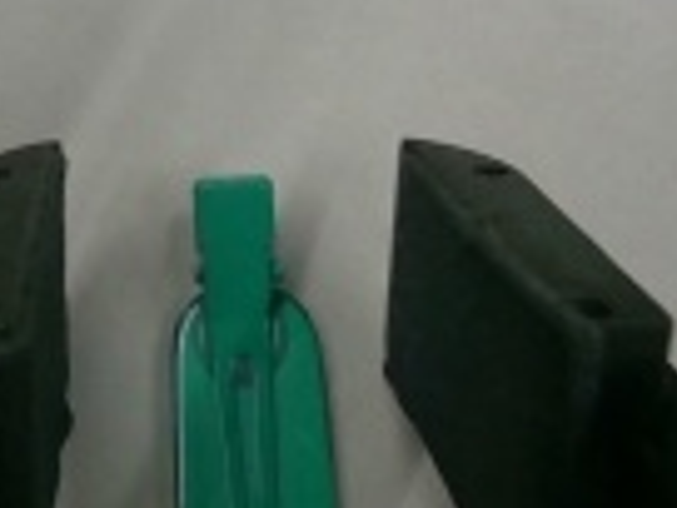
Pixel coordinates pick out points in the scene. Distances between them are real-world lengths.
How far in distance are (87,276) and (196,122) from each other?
0.023 meters

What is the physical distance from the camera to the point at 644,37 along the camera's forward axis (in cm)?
13.6

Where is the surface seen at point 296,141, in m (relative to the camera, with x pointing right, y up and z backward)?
(-0.005, 0.013, -0.125)

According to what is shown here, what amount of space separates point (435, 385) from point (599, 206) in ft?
0.143

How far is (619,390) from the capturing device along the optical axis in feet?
0.238

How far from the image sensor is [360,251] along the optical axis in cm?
12.0

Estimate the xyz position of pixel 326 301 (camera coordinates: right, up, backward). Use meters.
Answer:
(-0.002, -0.005, -0.117)

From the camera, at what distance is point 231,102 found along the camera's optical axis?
0.126 m

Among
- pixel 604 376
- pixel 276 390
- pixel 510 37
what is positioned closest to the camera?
pixel 604 376

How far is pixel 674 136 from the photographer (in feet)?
0.428

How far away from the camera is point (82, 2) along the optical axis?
5.09 inches

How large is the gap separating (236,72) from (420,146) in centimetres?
4.0

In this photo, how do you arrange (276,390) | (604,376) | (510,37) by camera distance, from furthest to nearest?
(510,37)
(276,390)
(604,376)

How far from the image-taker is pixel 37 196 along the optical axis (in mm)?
83

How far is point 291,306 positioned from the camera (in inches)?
4.44

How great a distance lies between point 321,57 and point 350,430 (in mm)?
45

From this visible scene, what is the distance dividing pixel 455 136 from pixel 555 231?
0.046 m

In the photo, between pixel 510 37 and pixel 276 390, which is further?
pixel 510 37

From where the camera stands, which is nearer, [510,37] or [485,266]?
[485,266]

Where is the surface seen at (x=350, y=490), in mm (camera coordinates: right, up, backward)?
(1, -23, -110)

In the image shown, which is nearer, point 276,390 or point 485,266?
point 485,266

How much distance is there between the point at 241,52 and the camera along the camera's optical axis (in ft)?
0.423
